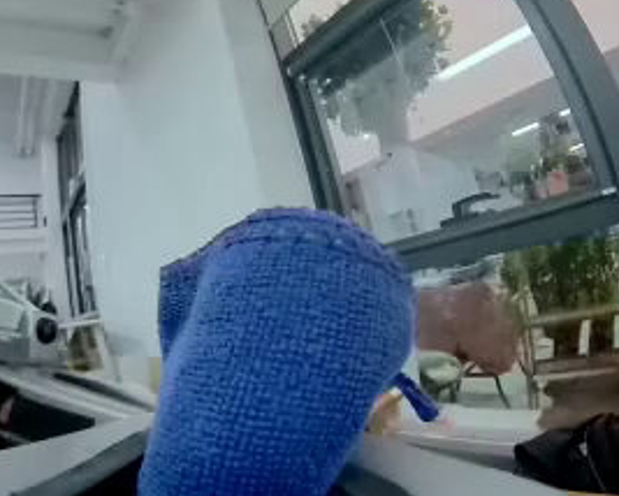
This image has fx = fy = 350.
viewer distance to point (529, 165): 0.885 m
viewer distance to point (411, 195): 1.122 m
viewer distance to point (365, 385): 0.060 m
